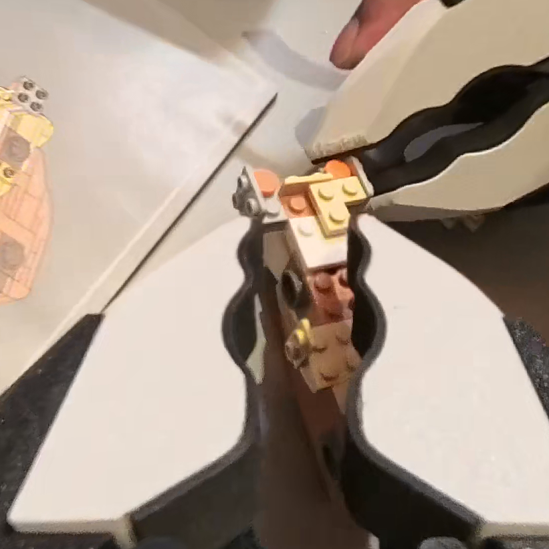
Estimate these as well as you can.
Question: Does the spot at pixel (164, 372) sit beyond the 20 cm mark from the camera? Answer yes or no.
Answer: no

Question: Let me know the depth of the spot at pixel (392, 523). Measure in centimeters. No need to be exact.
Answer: 7 cm

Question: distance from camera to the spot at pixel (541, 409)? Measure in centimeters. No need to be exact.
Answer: 7 cm

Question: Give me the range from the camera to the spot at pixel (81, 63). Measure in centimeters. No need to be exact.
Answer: 19 cm

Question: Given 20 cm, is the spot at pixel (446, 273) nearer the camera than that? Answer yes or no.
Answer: yes

